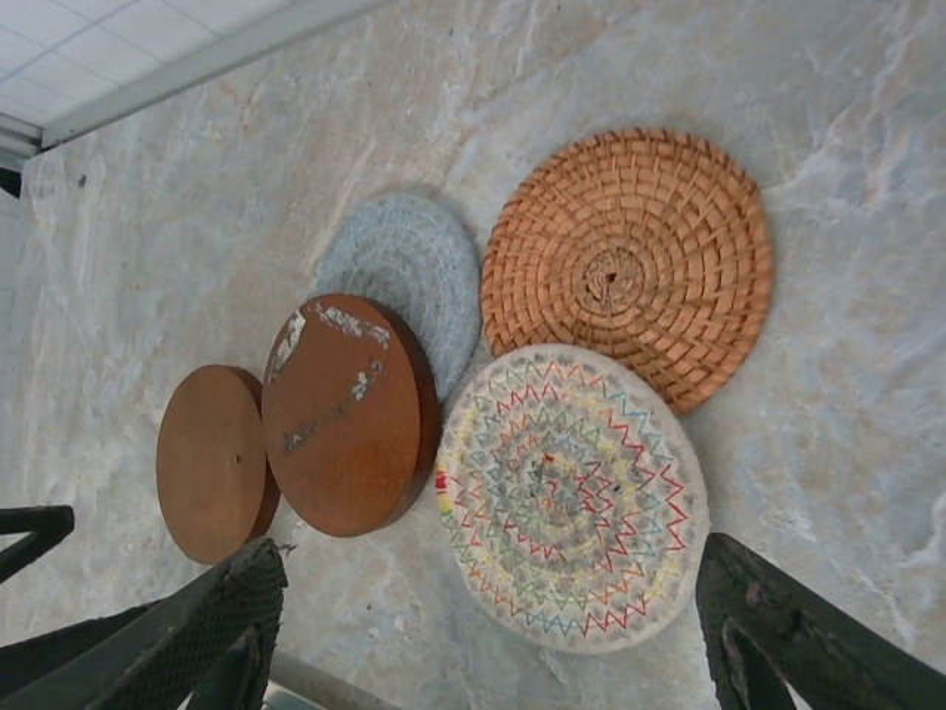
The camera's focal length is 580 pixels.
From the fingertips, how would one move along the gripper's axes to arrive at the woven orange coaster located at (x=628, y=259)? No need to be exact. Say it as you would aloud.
right five centimetres, up one centimetre, forward thirteen centimetres
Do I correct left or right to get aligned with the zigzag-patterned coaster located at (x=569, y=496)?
right
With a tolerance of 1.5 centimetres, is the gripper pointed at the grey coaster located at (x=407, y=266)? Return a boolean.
false
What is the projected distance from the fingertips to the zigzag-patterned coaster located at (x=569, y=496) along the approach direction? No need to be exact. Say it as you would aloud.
nine centimetres
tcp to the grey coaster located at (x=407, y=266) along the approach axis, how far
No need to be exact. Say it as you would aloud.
eighteen centimetres
